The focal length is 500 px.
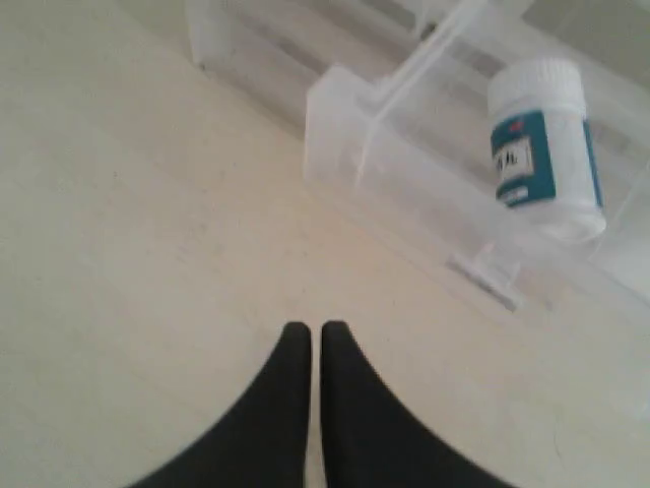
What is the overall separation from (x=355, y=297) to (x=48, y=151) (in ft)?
0.83

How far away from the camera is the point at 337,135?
1.280ft

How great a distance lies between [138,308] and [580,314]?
0.31m

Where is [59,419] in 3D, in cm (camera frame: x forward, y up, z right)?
(29.8, -11.6, -15.6)

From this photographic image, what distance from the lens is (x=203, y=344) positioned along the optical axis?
0.33 meters

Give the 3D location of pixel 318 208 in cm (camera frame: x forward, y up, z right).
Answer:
(38.2, 1.1, -0.4)

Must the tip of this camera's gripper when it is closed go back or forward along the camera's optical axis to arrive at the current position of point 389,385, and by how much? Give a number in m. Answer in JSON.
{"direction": "forward", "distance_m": 0.204}

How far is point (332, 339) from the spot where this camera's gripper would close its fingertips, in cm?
1.6

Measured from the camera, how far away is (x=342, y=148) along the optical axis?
1.298 feet

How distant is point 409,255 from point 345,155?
0.10 metres

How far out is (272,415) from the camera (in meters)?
0.08

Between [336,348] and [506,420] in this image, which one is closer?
[336,348]

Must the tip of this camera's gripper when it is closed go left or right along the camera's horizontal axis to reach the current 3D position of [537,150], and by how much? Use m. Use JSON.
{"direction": "right", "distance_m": 0.132}

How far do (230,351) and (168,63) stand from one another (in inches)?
10.07

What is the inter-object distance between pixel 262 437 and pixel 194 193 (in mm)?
324

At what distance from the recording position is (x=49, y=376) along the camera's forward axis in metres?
0.31

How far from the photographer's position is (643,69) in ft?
1.60

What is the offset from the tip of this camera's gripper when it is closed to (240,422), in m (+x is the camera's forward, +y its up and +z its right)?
(-0.045, 0.002, -0.012)

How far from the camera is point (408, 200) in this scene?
39.3 cm

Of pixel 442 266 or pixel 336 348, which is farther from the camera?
pixel 442 266

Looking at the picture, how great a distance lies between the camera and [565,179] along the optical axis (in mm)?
307

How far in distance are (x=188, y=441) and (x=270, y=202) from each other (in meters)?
0.17

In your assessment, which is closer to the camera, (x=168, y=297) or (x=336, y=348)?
(x=336, y=348)

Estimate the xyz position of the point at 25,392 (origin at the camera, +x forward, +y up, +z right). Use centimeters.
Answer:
(30.3, -10.2, -17.8)

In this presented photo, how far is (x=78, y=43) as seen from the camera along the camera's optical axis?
433mm
